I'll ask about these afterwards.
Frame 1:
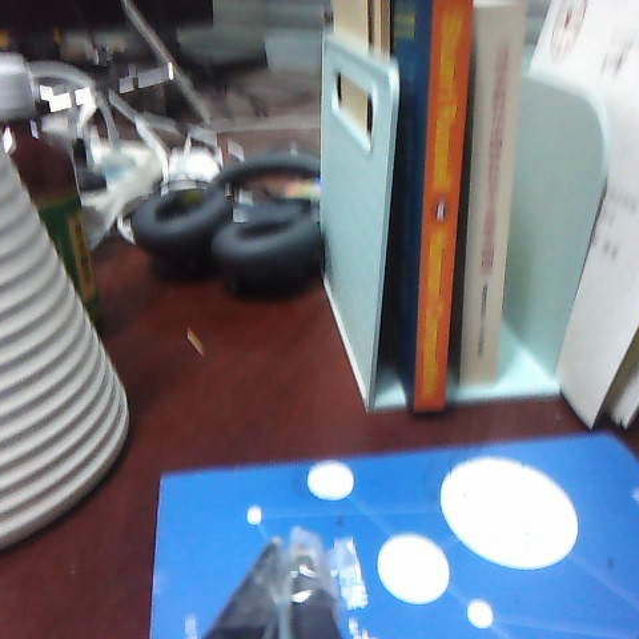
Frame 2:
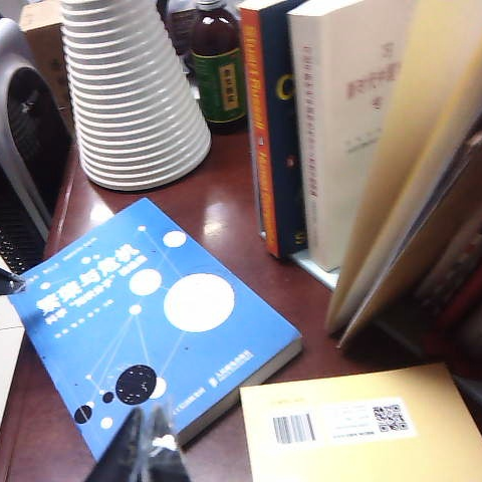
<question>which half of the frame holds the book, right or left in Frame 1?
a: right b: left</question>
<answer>a</answer>
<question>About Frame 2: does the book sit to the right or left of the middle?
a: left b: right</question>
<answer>a</answer>
